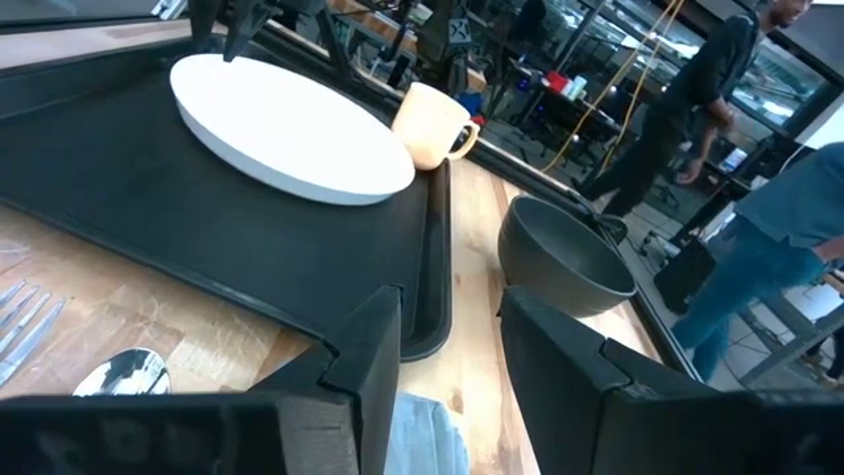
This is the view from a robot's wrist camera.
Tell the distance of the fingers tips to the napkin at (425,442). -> 162 mm
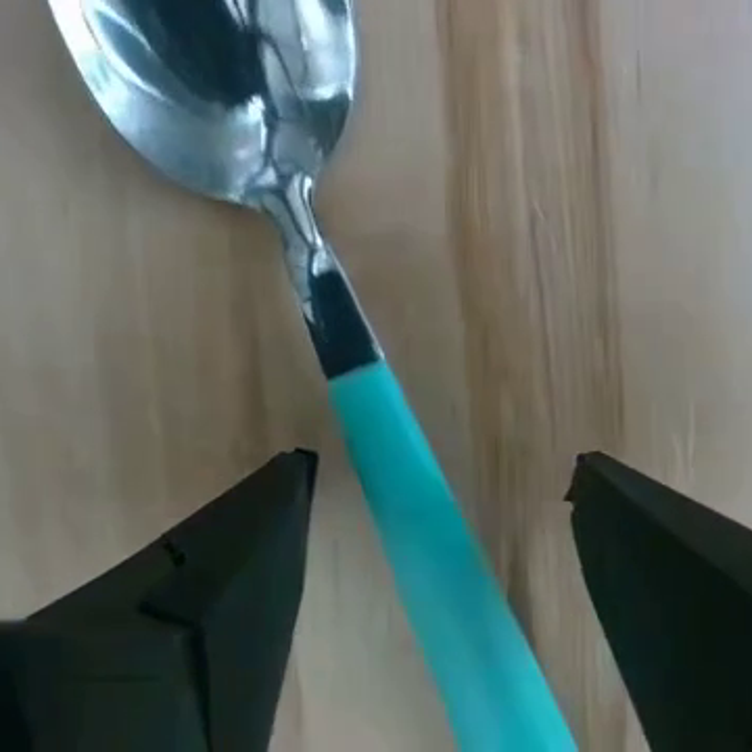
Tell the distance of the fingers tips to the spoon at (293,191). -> 53 mm
